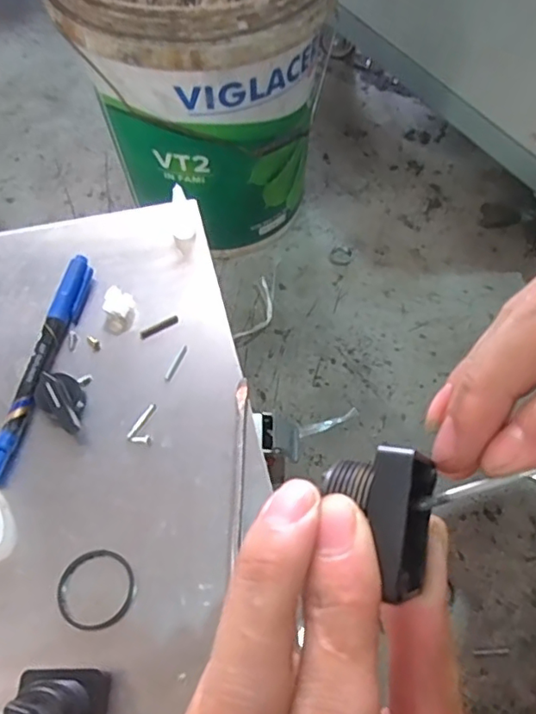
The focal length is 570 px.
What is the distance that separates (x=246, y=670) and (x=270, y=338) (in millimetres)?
659

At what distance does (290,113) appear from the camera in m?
0.68

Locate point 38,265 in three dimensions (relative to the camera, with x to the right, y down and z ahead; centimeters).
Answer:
(-13.8, -5.5, 35.7)

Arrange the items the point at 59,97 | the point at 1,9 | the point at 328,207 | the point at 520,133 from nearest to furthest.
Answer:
1. the point at 520,133
2. the point at 328,207
3. the point at 59,97
4. the point at 1,9

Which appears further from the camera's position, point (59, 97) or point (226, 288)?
point (59, 97)

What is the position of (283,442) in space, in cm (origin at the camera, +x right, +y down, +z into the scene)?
(1.8, 9.2, 60.3)

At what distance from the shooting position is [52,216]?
2.920 ft

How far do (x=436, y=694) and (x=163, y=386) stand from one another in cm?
21.2

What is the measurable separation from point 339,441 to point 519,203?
49.4 cm

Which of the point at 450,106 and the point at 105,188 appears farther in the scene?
the point at 105,188

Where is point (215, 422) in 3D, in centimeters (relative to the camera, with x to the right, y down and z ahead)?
(-2.8, 3.5, 30.4)

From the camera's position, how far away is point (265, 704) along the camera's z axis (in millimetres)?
107

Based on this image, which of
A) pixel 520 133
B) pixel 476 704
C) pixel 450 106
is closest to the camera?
pixel 476 704

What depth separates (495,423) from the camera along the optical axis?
141 millimetres

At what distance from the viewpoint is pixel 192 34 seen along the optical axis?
54.6cm

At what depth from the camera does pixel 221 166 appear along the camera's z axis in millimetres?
696

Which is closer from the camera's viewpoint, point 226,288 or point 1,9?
point 226,288

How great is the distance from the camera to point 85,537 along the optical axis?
0.897ft

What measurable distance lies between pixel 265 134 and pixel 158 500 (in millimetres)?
515

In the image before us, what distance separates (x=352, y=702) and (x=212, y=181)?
2.203 ft

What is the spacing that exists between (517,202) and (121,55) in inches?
24.15

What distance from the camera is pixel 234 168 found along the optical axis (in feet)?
2.30

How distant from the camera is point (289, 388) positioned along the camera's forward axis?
727 millimetres
